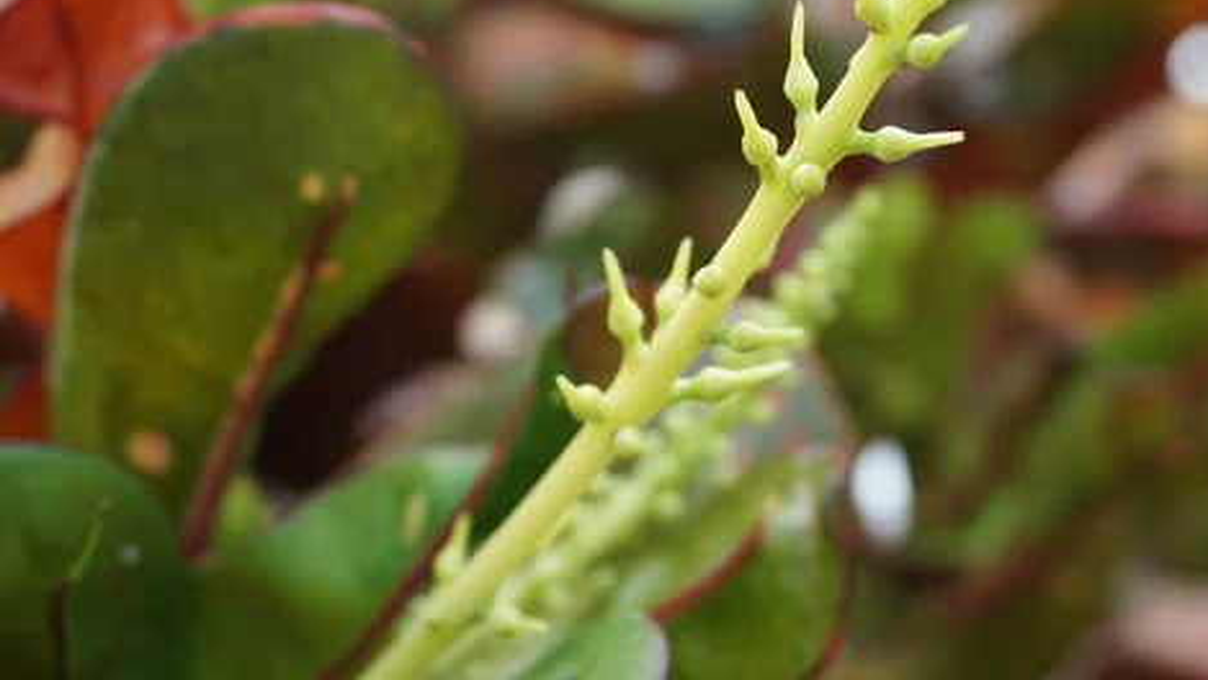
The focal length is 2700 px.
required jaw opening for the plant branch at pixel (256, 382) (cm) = 0.3
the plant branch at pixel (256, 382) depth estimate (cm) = 31.8
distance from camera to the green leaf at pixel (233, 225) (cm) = 30.4
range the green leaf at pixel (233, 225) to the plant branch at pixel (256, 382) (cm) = 2.4
